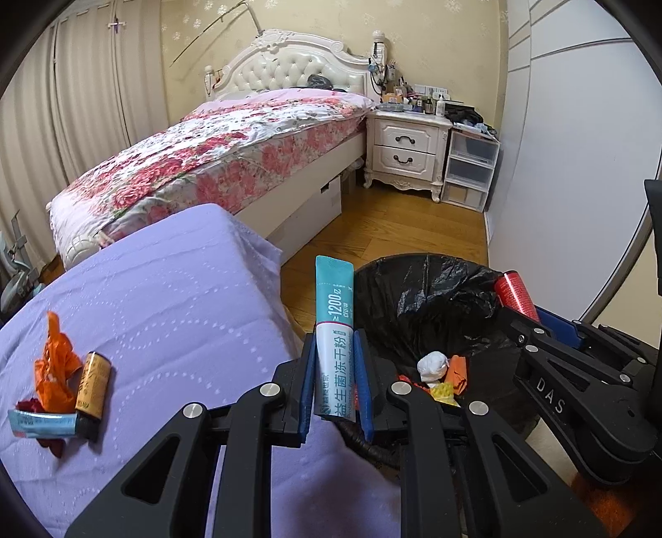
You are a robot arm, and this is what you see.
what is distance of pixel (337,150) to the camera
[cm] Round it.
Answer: 124 centimetres
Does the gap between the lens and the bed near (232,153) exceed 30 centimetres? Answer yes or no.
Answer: Yes
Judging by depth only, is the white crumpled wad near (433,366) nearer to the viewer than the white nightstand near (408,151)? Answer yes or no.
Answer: Yes
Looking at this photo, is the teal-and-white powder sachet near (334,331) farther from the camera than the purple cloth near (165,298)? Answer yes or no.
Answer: No
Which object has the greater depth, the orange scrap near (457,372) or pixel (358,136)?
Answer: Pixel (358,136)
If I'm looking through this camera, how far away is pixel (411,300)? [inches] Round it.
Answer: 13 inches
